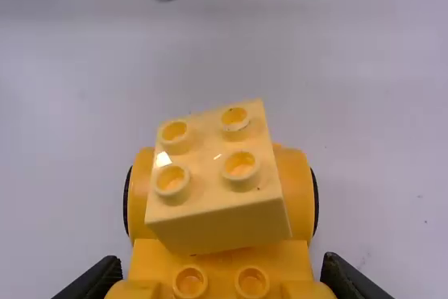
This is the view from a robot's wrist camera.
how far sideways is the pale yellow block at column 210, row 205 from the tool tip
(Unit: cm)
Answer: 0.2cm to the left.
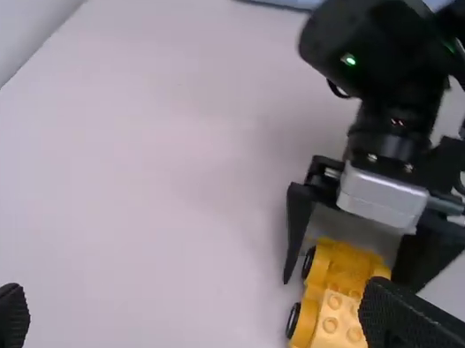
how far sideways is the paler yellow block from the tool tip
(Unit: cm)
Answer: 8.7cm to the right.
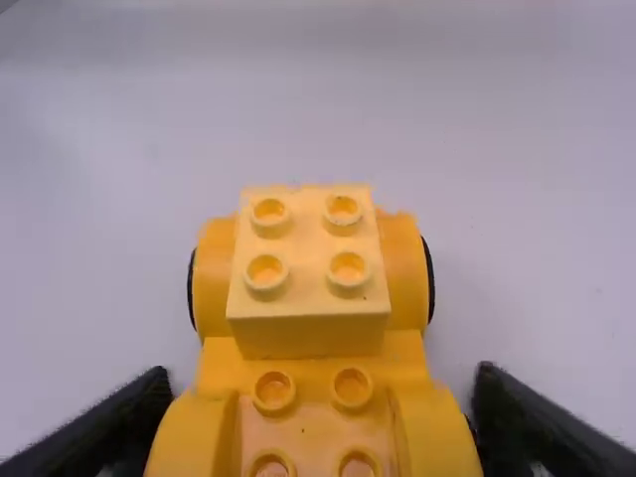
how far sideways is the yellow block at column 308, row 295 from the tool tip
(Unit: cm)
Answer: 0.3cm to the left.
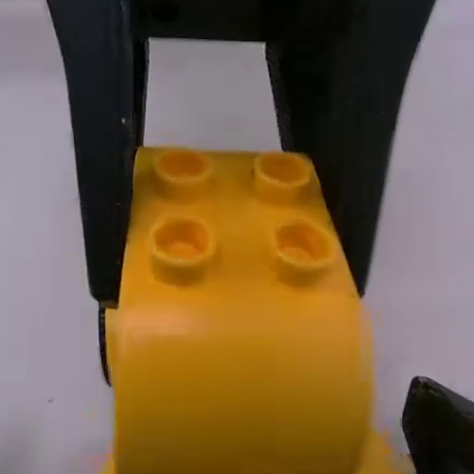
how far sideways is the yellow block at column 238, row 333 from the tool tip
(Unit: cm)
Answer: 0.5cm to the right.
